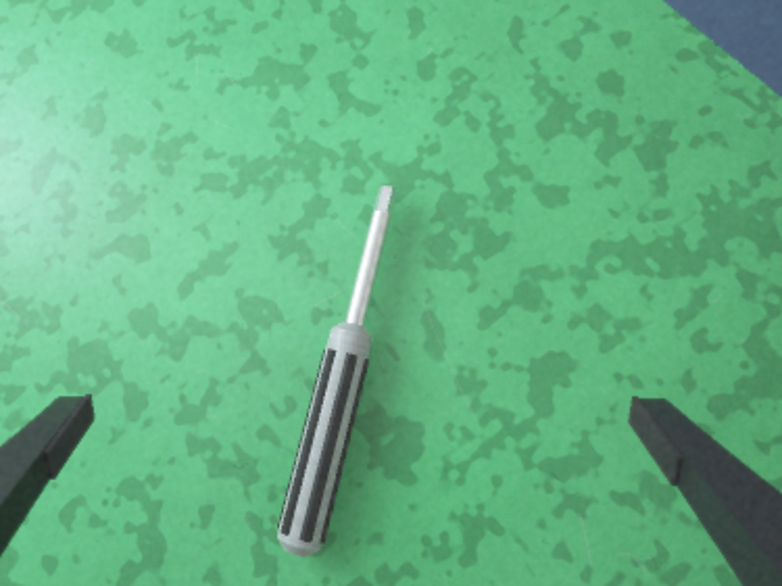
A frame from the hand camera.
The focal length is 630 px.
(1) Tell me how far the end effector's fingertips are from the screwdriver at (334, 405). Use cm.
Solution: 8.4
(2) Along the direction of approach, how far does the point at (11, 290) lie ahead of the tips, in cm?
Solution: 11.6
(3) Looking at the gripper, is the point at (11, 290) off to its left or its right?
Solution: left
